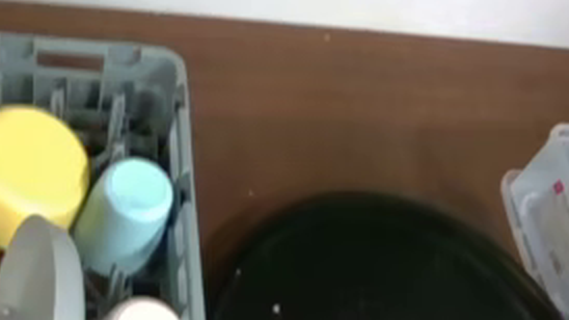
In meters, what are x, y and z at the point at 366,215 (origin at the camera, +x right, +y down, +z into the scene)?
(0.079, 0.055, 0.687)

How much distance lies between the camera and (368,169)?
737 millimetres

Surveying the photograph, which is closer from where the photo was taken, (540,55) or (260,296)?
(260,296)

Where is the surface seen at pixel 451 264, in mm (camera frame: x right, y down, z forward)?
(162, 103, 690)

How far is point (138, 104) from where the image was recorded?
25.34 inches

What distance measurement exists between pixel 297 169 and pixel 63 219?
0.275 m

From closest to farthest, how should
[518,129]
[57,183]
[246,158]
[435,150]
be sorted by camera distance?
1. [57,183]
2. [246,158]
3. [435,150]
4. [518,129]

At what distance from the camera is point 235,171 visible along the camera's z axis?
26.86 inches

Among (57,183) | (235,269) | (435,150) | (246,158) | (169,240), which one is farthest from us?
(435,150)

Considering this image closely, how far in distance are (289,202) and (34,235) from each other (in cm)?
31.5

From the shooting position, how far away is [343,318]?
0.618 metres

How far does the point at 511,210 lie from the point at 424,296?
0.161m

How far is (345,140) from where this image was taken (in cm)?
75.1

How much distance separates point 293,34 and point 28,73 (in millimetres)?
344

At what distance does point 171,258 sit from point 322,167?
0.767 ft

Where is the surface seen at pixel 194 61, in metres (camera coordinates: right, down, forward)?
(-0.103, -0.111, 0.753)

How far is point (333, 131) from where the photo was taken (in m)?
0.754

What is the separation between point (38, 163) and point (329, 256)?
289 mm

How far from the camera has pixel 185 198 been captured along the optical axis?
21.04 inches

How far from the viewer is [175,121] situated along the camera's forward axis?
1.891 ft

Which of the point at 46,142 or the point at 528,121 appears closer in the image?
the point at 46,142

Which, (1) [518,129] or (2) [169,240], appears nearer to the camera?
(2) [169,240]

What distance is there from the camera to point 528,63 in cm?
92.9
